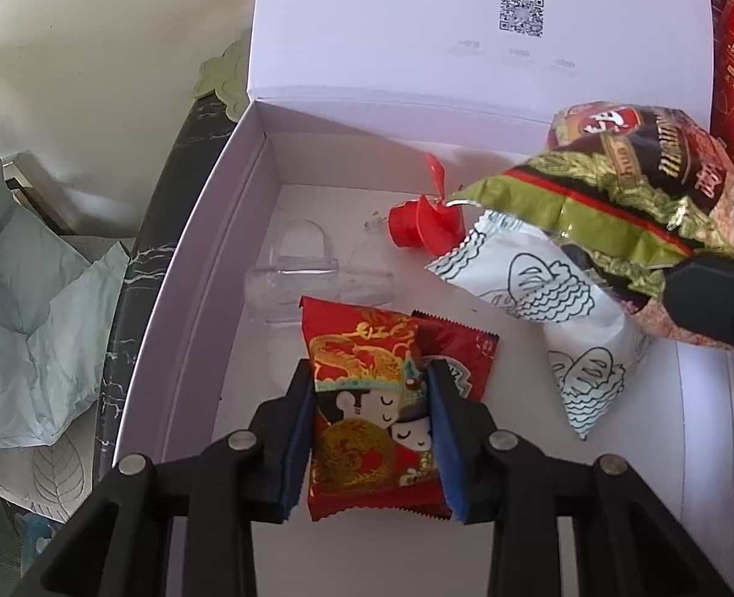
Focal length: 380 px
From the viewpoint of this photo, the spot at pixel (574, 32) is 11 cm away.
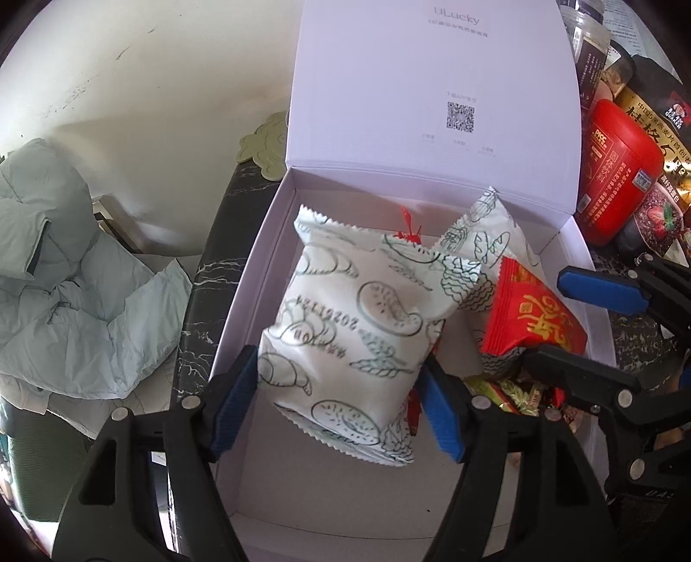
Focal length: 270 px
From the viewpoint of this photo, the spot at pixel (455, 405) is 7 cm away.
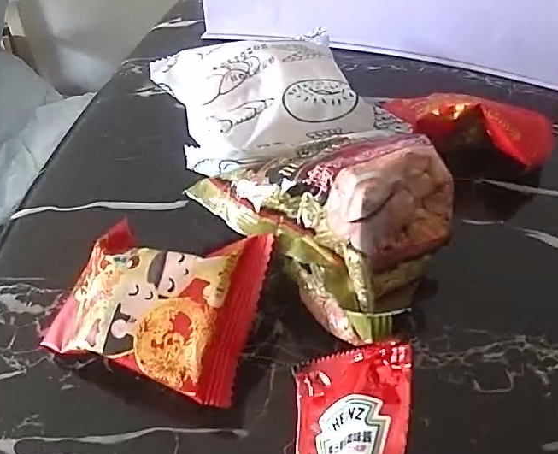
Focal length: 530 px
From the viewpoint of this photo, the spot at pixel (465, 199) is 21 cm away.
